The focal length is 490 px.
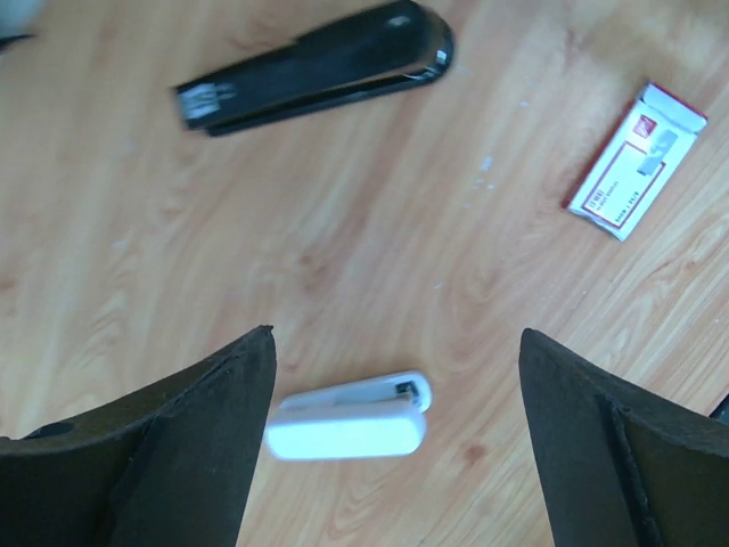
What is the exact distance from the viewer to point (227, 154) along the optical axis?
1.006 feet

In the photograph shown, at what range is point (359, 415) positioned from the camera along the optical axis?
29.0 cm

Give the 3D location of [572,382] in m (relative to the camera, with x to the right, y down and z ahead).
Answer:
(0.044, 0.023, 0.100)

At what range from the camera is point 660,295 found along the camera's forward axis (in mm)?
288

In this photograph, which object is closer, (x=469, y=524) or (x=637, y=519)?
(x=637, y=519)

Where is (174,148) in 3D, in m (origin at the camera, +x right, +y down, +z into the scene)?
(-0.115, -0.076, 0.311)

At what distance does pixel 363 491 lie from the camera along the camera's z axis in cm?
36.3

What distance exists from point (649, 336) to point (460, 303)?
121 millimetres

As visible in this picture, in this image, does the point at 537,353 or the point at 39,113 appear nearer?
the point at 537,353

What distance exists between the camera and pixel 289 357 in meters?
0.340

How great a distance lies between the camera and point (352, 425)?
29.0 cm

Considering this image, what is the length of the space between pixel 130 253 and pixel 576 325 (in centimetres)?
29.4

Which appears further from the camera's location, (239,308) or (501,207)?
(239,308)

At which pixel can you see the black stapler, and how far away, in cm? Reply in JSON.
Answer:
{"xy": [319, 63], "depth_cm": 22.7}

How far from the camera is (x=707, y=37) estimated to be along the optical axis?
0.246 metres

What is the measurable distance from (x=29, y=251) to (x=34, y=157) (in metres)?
0.064

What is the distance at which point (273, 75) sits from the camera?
23.9cm

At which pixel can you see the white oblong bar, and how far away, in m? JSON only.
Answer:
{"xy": [347, 416], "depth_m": 0.294}

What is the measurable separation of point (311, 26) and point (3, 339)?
311mm
